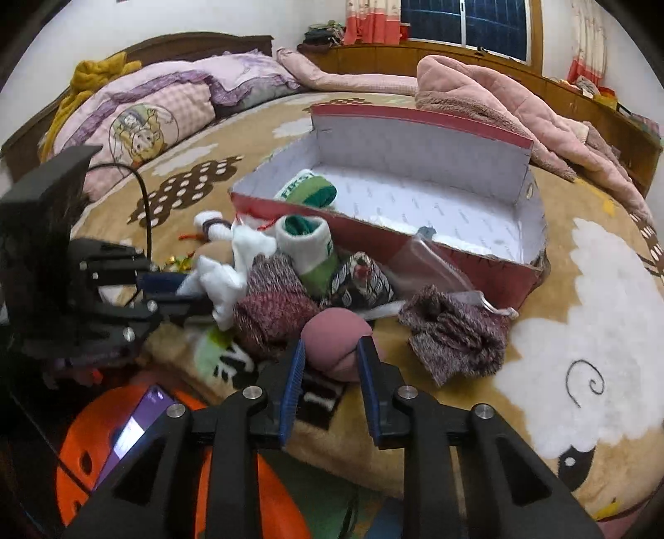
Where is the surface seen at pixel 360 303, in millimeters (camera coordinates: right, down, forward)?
(18, 16, 167)

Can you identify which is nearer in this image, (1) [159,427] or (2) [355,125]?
(1) [159,427]

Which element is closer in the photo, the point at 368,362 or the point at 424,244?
the point at 368,362

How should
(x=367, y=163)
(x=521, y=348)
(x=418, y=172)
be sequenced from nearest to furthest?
(x=521, y=348), (x=418, y=172), (x=367, y=163)

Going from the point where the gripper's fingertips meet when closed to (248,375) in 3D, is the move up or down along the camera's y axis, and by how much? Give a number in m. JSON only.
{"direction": "down", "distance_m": 0.027}

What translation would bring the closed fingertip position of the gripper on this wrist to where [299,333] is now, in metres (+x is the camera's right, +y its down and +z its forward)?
(-0.019, -0.007, 0.007)

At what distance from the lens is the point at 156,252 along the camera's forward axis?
0.260m

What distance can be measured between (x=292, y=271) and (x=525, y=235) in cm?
21.7

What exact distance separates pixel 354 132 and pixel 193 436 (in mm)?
337

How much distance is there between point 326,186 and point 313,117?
5.53 inches

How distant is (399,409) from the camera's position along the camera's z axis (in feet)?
0.242

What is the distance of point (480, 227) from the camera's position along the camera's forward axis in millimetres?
221

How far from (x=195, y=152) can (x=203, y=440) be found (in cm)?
72.1

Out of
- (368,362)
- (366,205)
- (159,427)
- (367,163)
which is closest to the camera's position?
(159,427)

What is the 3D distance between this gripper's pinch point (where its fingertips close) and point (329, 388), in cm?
3.1

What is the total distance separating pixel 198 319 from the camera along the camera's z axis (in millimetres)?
188

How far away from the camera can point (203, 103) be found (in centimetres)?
70.6

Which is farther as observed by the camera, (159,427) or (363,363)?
(363,363)

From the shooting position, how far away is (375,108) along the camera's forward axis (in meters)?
0.248

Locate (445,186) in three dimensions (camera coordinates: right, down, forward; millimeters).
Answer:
(138, -113, 276)

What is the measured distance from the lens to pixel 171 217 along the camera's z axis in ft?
1.039

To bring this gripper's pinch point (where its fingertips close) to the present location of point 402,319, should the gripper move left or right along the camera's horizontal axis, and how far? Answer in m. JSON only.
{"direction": "right", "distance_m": 0.036}

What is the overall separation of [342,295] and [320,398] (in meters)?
0.066

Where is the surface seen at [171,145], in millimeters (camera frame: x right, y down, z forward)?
(-568, -471, 680)

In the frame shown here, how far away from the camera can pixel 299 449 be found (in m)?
0.131

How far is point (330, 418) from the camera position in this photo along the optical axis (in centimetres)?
13.2

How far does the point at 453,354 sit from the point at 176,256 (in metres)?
0.277
